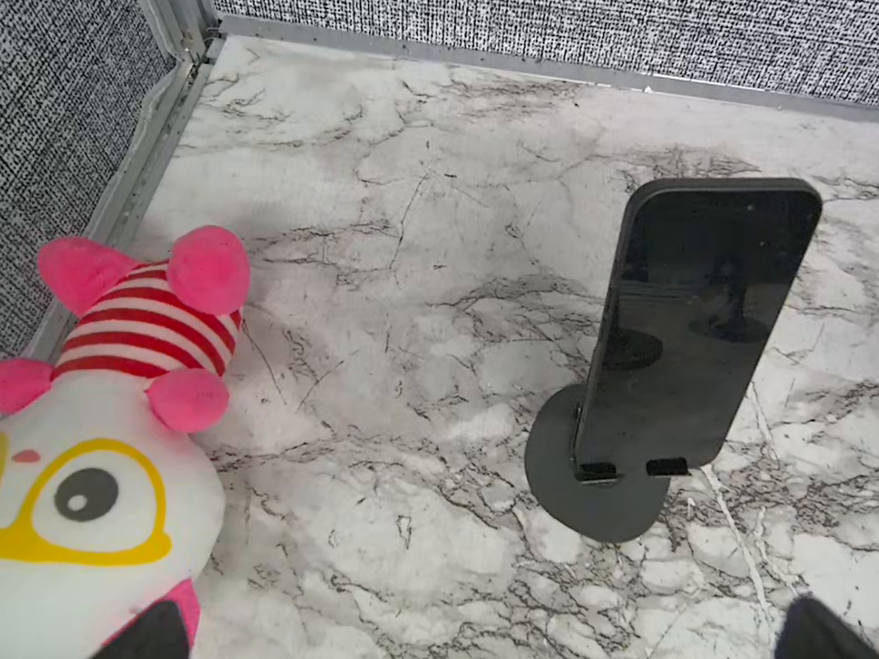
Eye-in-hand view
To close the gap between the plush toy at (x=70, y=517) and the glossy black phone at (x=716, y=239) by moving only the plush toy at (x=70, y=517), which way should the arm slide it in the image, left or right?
right
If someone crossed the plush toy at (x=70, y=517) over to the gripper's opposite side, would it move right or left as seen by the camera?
right
